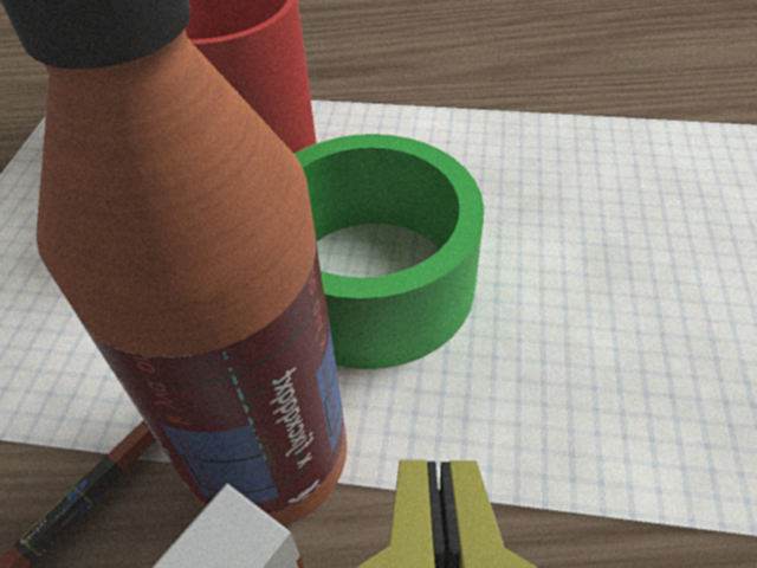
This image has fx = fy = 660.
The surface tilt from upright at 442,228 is 0 deg.
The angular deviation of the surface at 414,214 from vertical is 0 deg.
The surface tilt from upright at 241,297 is 0 deg.
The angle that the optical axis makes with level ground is 50 deg.
